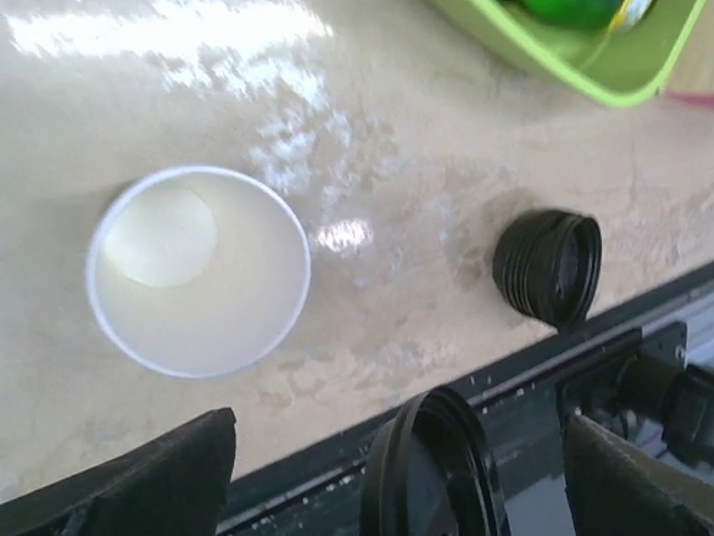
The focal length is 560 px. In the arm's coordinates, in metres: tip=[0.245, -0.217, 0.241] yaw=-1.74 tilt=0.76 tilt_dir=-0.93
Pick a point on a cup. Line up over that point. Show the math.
Cup: at (198, 252)
Where the gripper would land: (197, 265)
Error right in the image ≈ 0.002 m
Error up in the image ≈ 0.007 m
Image right, in the arm's axes = (cos(yaw), sin(yaw)) = (cos(-1.74), sin(-1.74)) = (-0.168, -0.986)
Image up, in the arm's axes = (-sin(yaw), cos(yaw)) = (0.986, -0.168)
Move = error right × image right + error up × image up = 0.002 × (-0.168, -0.986) + 0.007 × (0.986, -0.168) = (0.007, -0.003) m
New position = tip + move = (0.245, -0.217) + (0.007, -0.003) = (0.252, -0.220) m
Length of the move = √(0.007² + (-0.003)²) = 0.008 m
Lined up to begin with (within 0.02 m)? 0.008 < 0.02, so yes
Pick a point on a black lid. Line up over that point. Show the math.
Black lid: at (436, 535)
Where the gripper would land: (197, 265)
Error right in the image ≈ 0.021 m
Error up in the image ≈ -0.053 m
Image right, in the arm's axes = (cos(yaw), sin(yaw)) = (cos(-1.74), sin(-1.74)) = (-0.168, -0.986)
Image up, in the arm's axes = (-sin(yaw), cos(yaw)) = (0.986, -0.168)
Move = error right × image right + error up × image up = 0.021 × (-0.168, -0.986) + (-0.053) × (0.986, -0.168) = (-0.056, -0.012) m
New position = tip + move = (0.245, -0.217) + (-0.056, -0.012) = (0.189, -0.229) m
Length of the move = √((-0.056)² + (-0.012)²) = 0.057 m
Lined up to begin with (within 0.02 m)? 0.057 ≥ 0.02, so no
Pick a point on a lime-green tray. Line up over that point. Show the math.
Lime-green tray: at (621, 71)
Where the gripper would land: (197, 265)
Error right in the image ≈ 0.297 m
Error up in the image ≈ 0.121 m
Image right, in the arm's axes = (cos(yaw), sin(yaw)) = (cos(-1.74), sin(-1.74)) = (-0.168, -0.986)
Image up, in the arm's axes = (-sin(yaw), cos(yaw)) = (0.986, -0.168)
Move = error right × image right + error up × image up = 0.297 × (-0.168, -0.986) + 0.121 × (0.986, -0.168) = (0.069, -0.313) m
New position = tip + move = (0.245, -0.217) + (0.069, -0.313) = (0.314, -0.530) m
Length of the move = √(0.069² + (-0.313)²) = 0.321 m
Lined up to begin with (within 0.02 m)? 0.321 ≥ 0.02, so no
